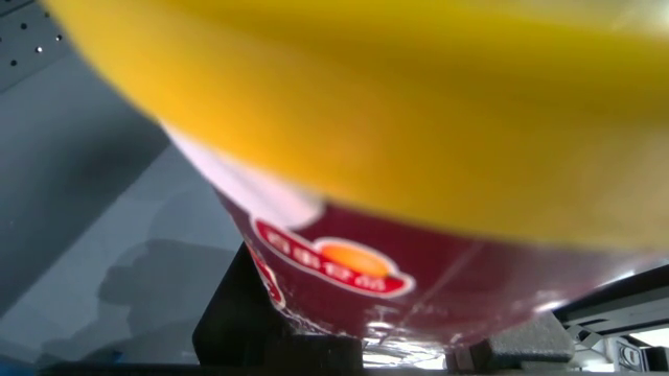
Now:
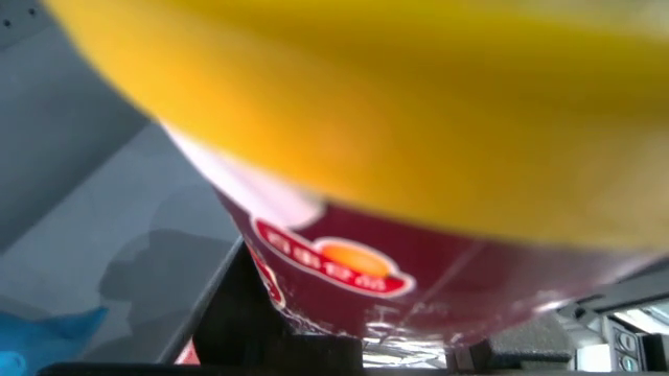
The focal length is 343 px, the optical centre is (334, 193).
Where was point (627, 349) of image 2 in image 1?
[631, 363]
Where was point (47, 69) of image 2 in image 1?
[50, 102]
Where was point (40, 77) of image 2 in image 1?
[43, 111]
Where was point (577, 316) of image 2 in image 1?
[581, 339]
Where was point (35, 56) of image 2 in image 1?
[37, 90]
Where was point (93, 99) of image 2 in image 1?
[96, 132]
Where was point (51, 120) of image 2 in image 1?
[56, 155]
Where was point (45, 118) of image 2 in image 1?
[49, 153]
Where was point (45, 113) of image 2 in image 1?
[49, 148]
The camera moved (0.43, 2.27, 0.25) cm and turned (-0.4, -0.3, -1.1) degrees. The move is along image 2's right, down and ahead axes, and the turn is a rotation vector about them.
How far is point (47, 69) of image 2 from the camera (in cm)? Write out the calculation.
Same point in image 1: (50, 102)
Lens distortion: small
With the camera's turn undone = (50, 102) rotated by (0.4, 0.3, 1.1) degrees = (54, 94)
Shift in y = 94 - 69 = 25 px
Pixels from centre = 94 - 193 = -99 px
Depth = (focal length * move down - pixels from centre * move ahead) / shift = (343 * 2.27 - (-99) * 0.25) / 25 = (778.61 - (-24.75)) / 25 = 803.36 / 25 = 32.1 cm
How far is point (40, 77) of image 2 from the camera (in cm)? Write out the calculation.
Same point in image 1: (43, 111)
Lens distortion: small
With the camera's turn undone = (43, 111) rotated by (0.4, 0.3, 1.1) degrees = (47, 103)
Shift in y = 103 - 77 = 26 px
Pixels from centre = 103 - 193 = -90 px
Depth = (focal length * move down - pixels from centre * move ahead) / shift = (343 * 2.27 - (-90) * 0.25) / 26 = (778.61 - (-22.5)) / 26 = 801.11 / 26 = 30.8 cm
